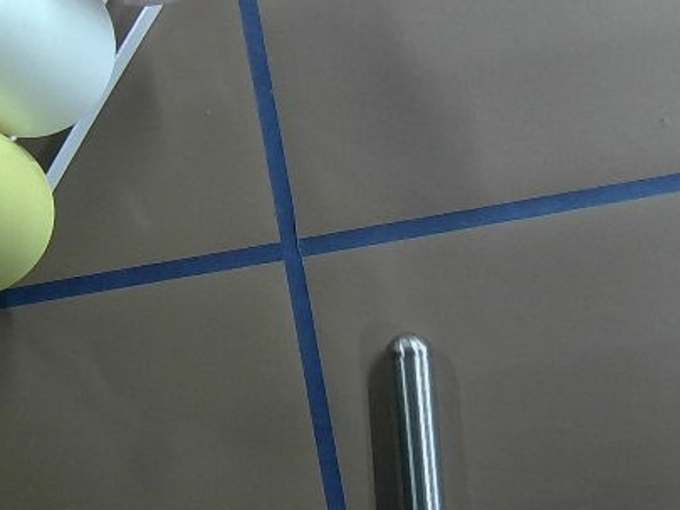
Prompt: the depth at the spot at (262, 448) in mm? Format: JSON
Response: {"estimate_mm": 410}

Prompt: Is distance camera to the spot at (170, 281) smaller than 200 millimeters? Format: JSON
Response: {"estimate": false}

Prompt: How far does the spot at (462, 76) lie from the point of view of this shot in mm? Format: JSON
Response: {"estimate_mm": 416}

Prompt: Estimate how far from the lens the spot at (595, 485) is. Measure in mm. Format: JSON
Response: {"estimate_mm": 400}

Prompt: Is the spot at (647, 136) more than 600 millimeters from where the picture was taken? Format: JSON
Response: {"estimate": false}

